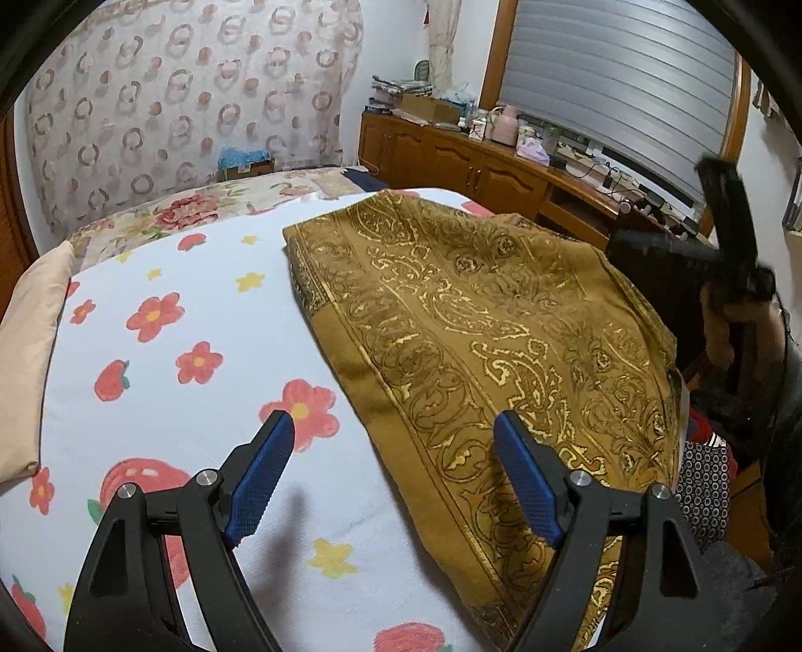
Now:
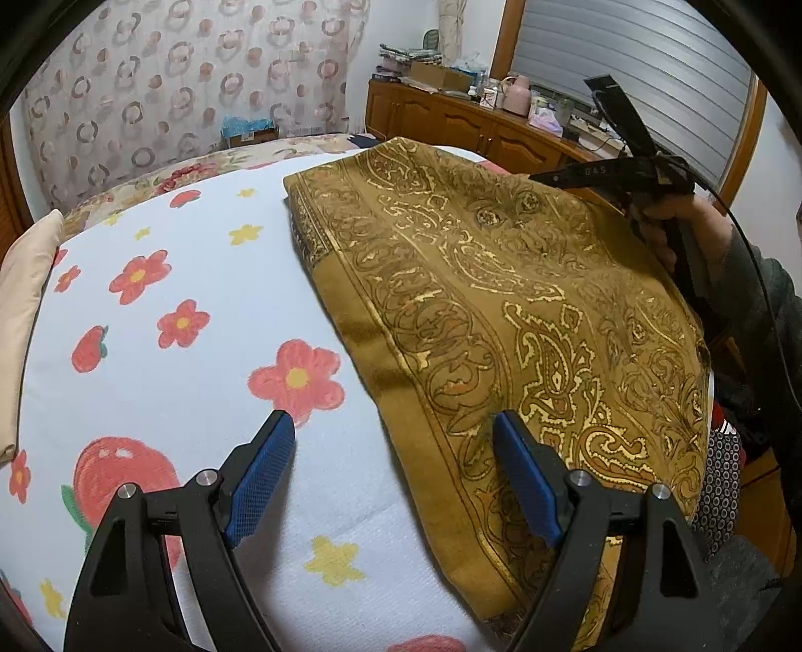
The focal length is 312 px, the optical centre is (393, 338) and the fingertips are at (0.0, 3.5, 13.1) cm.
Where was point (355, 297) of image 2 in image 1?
[348, 341]
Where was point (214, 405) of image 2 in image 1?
[231, 432]
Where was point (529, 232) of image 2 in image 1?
[503, 276]
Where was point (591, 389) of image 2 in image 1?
[560, 408]
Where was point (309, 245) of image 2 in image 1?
[308, 295]
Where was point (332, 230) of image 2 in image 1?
[328, 283]
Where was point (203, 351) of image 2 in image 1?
[218, 387]
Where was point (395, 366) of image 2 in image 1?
[384, 398]
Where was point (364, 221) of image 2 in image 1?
[355, 276]
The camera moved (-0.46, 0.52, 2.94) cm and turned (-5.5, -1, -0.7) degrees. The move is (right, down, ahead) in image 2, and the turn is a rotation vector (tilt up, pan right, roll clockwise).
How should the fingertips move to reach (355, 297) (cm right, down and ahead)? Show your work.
Same point in image 1: (348, 341)
Lens distortion: too large to triangulate
Depth by eye ~ 14.6 cm
Right of the camera = (x - centre x) * depth / focal length = (355 - 393) * 14.6 / 312 = -1.8 cm
Down from the camera = (y - centre y) * depth / focal length = (297 - 338) * 14.6 / 312 = -1.9 cm
From the fingertips = (right, down, depth) - fingertips = (-1.8, -1.9, 14.6) - (0.0, 3.5, 13.1) = (-1.8, -5.4, 1.5) cm
Between the fingers? no
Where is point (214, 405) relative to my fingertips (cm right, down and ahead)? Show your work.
Same point in image 1: (231, 432)
Lens distortion: significant, but it mostly cancels in the depth
Corrected for the turn = (231, 432) rotated by (5.5, 1, 0.7) degrees = (241, 398)
Disparity in x = 241 - 214 = 27 px
Pixels from centre = 241 - 393 = -152 px
Depth = (focal length * move right - pixels from centre * move ahead) / disparity = (312 * (-0.46) - (-152) * 2.94) / 27 = (-143.52 - (-446.88)) / 27 = 303.36 / 27 = 11.2 cm
Right of the camera ~ -7.4 cm
Down from the camera ~ 2.8 cm
From the fingertips = (right, down, depth) - fingertips = (-7.4, 2.8, 11.2) - (0.0, 3.5, 13.1) = (-7.4, -0.7, -1.9) cm
Between the fingers? no
